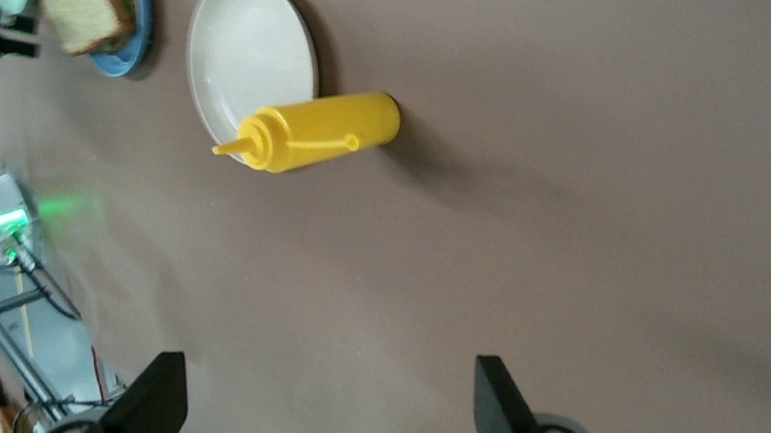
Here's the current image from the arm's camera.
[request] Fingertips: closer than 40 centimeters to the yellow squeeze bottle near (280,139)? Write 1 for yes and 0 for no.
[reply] 1
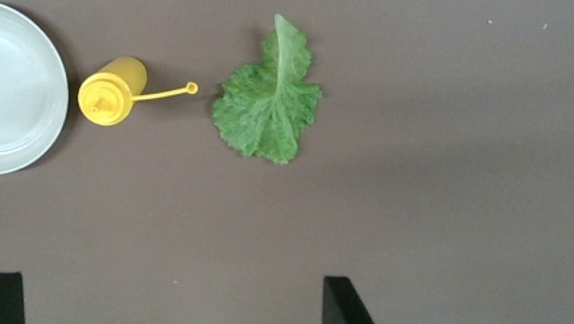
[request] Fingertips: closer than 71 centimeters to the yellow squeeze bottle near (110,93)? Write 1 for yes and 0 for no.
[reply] 1
